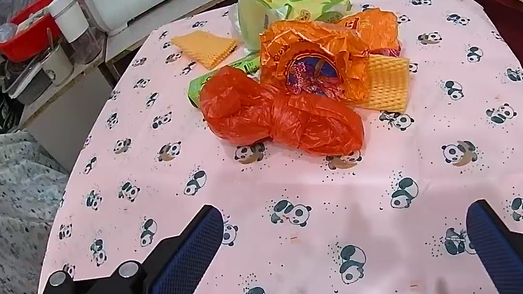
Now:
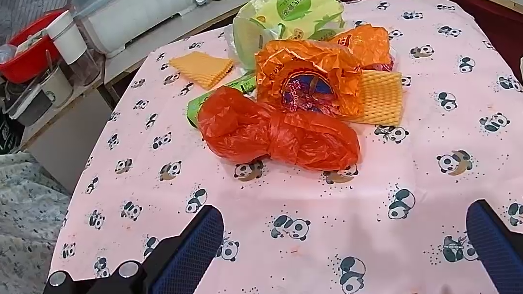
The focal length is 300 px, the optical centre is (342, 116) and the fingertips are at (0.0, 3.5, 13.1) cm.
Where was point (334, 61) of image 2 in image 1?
[341, 44]
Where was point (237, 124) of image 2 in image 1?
[239, 105]
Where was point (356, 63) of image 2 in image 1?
[364, 47]
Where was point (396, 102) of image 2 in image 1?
[402, 88]
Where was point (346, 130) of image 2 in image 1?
[351, 115]
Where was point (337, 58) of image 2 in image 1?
[344, 41]
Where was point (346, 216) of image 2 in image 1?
[348, 203]
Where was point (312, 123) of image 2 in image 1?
[316, 107]
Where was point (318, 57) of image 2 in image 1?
[325, 40]
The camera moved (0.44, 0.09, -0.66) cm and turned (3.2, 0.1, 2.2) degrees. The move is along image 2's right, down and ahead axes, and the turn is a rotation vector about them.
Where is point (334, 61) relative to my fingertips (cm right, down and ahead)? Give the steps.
Match in image 1: (341, 44)
Lens distortion: small
With the camera's turn undone = (341, 44) rotated by (-3.2, -0.1, -2.2) degrees = (338, 62)
Disparity in x = 338 - 334 = 4 px, too small to triangulate
Depth ≈ 28.9 cm
Right of the camera = (x - centre x) × depth / focal length = (334 - 342) × 28.9 / 300 = -0.8 cm
Down from the camera = (y - centre y) × depth / focal length = (61 - 116) × 28.9 / 300 = -5.3 cm
Offset = (right, down, depth) - fingertips = (-0.8, -5.3, 28.9) - (0.0, 3.5, 13.1) = (-0.8, -8.8, 15.8) cm
Between the fingers? no
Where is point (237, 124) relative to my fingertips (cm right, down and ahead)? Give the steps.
Match in image 1: (239, 105)
Lens distortion: small
With the camera's turn undone = (239, 105) rotated by (-3.2, -0.1, -2.2) degrees = (238, 126)
Disparity in y = 126 - 124 = 2 px, too small to triangulate
Depth ≈ 27.5 cm
Right of the camera ≈ -10.1 cm
Down from the camera ≈ 0.7 cm
Offset = (right, down, depth) - fingertips = (-10.1, 0.7, 27.5) - (0.0, 3.5, 13.1) = (-10.1, -2.8, 14.4) cm
Between the fingers? no
